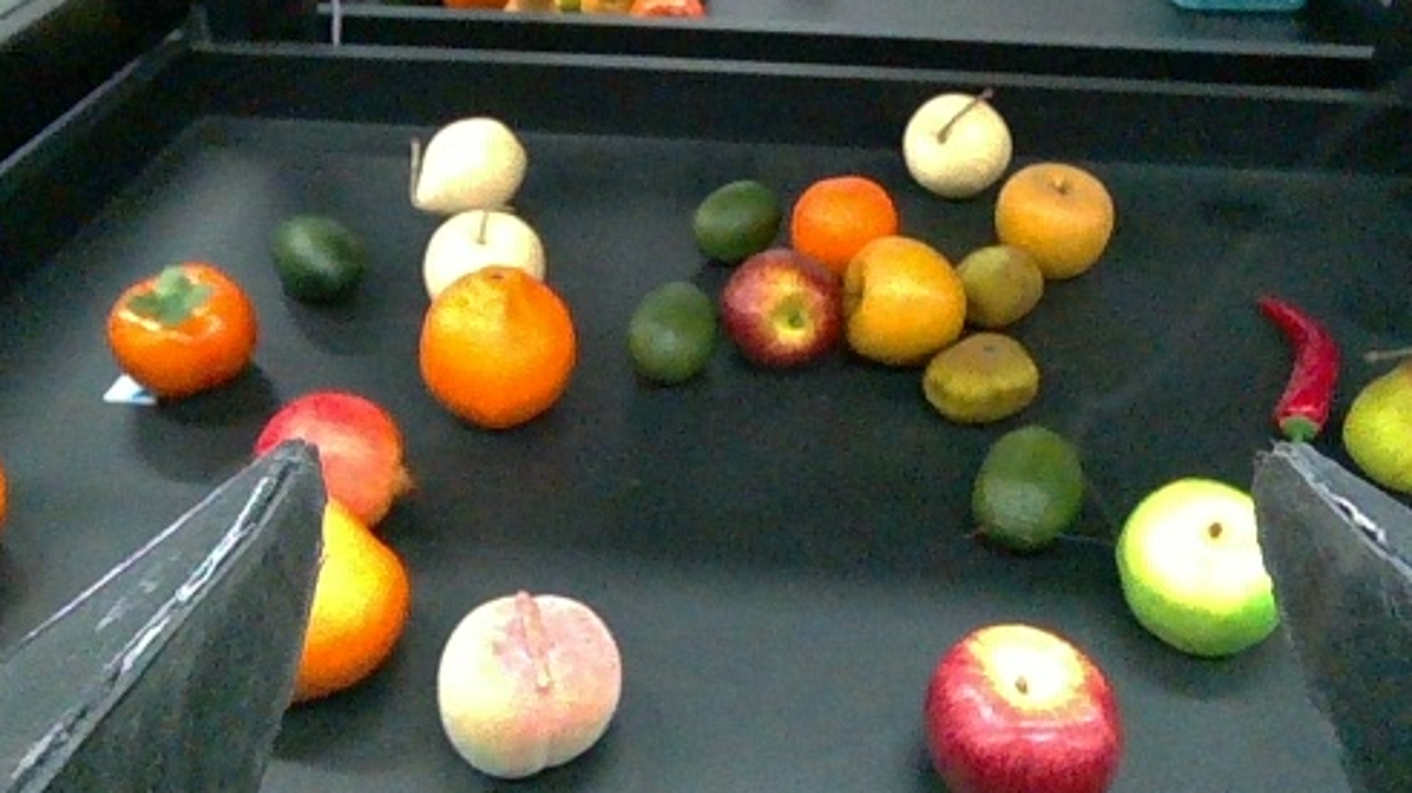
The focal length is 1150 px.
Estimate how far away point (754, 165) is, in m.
1.092
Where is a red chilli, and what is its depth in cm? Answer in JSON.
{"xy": [1307, 360], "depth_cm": 80.3}
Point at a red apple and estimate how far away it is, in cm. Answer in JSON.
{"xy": [1025, 722], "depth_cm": 48.9}
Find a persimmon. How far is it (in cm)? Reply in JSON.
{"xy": [185, 328], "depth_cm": 73.3}
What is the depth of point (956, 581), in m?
0.632
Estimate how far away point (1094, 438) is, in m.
0.750
